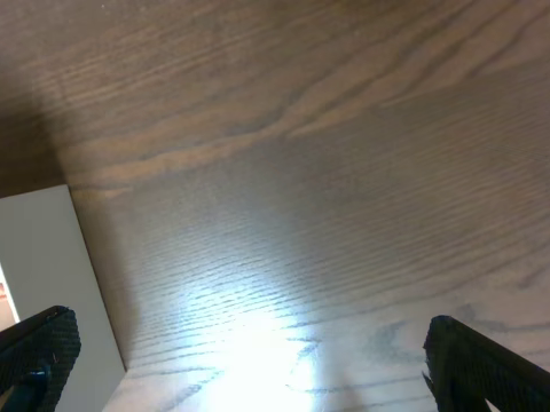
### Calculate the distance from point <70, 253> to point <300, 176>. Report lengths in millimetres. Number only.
201

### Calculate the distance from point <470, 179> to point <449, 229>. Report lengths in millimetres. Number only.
44

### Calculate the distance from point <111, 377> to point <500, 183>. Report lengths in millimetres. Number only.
364

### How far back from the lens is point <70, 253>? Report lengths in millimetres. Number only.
296

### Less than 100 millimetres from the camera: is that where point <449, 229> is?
no

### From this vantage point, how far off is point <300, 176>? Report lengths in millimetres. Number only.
310

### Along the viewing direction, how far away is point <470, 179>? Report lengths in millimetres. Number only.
310

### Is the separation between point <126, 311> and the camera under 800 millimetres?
yes

